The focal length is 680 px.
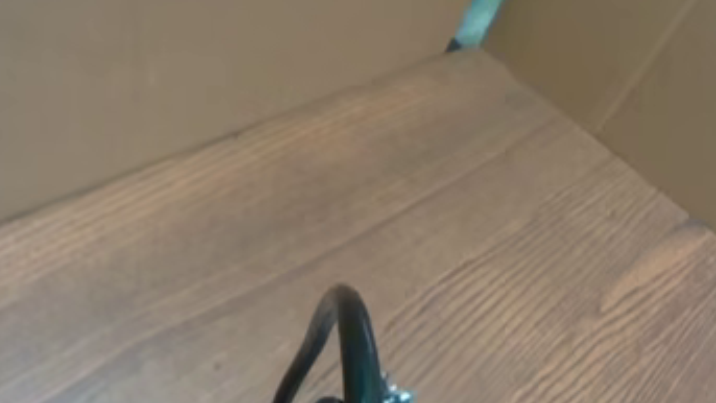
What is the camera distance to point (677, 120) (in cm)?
82.8

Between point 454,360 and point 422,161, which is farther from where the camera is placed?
point 422,161

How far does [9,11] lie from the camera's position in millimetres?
446

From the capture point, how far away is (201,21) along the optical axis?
1.883ft

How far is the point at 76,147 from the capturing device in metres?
0.570

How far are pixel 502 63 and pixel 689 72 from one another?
0.861 feet

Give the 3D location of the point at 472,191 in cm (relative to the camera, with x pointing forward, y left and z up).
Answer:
(76.4, -13.0, 1.2)

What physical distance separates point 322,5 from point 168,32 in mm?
178

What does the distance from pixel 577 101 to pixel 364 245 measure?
424 millimetres

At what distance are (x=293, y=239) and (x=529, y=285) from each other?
9.67 inches

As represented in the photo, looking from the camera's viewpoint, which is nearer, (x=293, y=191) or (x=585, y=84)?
(x=293, y=191)

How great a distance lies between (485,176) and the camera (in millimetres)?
789

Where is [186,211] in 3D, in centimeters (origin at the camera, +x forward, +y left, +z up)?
(62.8, 15.7, -0.9)

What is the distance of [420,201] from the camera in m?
0.728

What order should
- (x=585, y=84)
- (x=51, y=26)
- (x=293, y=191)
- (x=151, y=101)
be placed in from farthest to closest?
1. (x=585, y=84)
2. (x=293, y=191)
3. (x=151, y=101)
4. (x=51, y=26)

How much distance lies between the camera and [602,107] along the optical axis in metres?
0.892

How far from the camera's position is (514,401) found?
0.591m

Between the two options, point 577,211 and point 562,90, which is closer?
point 577,211

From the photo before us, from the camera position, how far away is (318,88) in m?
0.777

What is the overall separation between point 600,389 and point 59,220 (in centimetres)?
50.7

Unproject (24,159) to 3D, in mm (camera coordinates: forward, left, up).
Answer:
(539, 263, 33)

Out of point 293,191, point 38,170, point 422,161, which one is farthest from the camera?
point 422,161

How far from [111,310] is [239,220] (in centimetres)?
14.6
